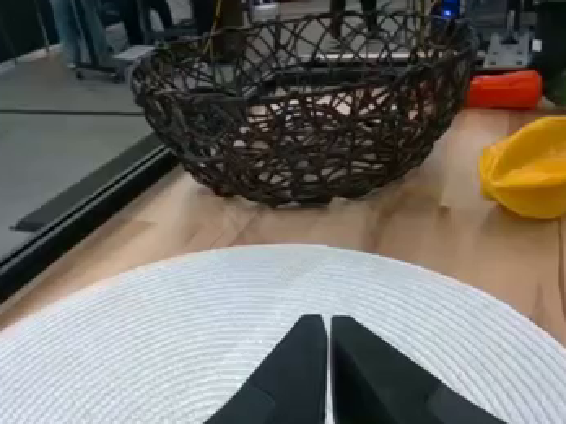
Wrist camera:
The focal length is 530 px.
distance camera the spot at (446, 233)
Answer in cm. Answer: 40.5
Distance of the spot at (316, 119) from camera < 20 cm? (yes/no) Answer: no
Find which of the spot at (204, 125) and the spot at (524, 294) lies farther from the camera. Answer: spot at (204, 125)
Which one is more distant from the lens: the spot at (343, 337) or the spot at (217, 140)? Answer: spot at (217, 140)
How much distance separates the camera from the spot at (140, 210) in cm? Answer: 49.4
